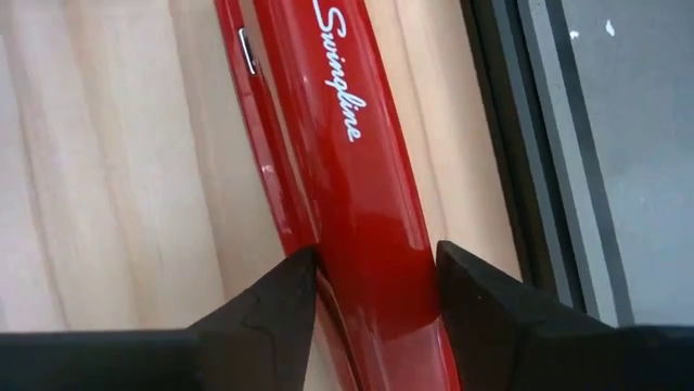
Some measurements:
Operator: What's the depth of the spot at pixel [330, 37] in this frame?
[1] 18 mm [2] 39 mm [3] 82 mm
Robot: 3
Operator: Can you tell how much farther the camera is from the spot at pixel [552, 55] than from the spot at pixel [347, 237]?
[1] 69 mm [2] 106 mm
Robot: 1
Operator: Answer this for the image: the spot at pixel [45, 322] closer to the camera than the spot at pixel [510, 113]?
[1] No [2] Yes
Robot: 2
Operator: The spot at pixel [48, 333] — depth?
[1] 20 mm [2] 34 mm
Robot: 2
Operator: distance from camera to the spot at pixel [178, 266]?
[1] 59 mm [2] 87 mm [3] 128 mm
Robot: 3
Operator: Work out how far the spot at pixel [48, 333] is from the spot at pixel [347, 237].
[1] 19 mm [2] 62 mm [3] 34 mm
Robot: 2
